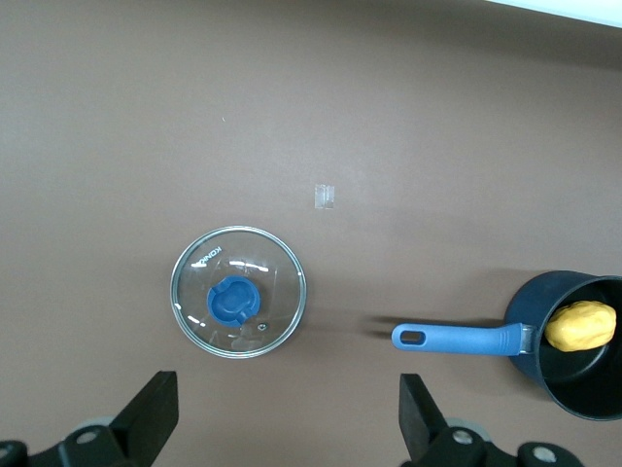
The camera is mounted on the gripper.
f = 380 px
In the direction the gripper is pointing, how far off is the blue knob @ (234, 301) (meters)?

0.270 m

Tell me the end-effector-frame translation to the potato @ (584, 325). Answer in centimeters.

Right: 33.7 cm, down: 6.9 cm, forward: 28.3 cm

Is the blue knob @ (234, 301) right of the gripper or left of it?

Left

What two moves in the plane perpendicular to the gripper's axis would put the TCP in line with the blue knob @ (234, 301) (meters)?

Left: 0.082 m, down: 0.035 m

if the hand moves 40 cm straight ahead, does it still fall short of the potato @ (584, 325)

Nope

